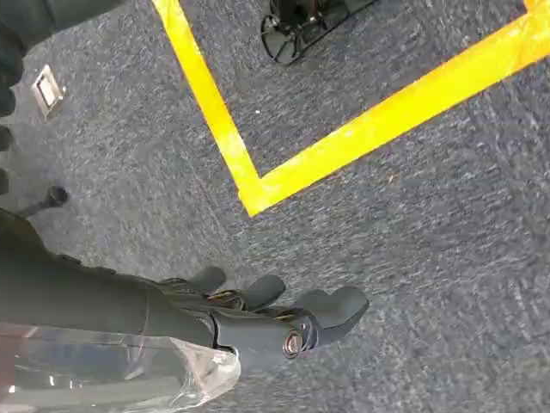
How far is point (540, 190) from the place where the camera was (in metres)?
0.54

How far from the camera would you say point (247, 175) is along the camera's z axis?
2.487ft

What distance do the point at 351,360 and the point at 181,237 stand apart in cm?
45.6

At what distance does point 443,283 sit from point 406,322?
0.324ft

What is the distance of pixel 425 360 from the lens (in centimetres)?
65.7

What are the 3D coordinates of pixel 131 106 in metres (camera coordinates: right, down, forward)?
(-0.343, -0.240, 0.872)

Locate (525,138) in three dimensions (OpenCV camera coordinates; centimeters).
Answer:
(34.8, -9.5, 53.3)

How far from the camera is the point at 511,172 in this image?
0.55 metres

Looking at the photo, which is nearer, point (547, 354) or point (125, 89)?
point (547, 354)

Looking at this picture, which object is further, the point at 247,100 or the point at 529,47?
the point at 247,100

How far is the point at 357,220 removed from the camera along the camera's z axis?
66.9 cm

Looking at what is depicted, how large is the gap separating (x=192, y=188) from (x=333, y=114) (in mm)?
358

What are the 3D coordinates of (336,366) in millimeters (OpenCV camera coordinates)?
(122, 319, 745)

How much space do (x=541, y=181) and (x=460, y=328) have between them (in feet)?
0.85

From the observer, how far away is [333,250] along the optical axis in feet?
2.30

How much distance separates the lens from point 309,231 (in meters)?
0.72

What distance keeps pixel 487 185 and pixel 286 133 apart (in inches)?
13.46

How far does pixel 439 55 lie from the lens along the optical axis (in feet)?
1.85

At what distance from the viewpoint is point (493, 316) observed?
59.3 centimetres

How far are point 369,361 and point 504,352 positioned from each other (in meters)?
0.22

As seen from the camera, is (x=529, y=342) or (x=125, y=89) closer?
(x=529, y=342)
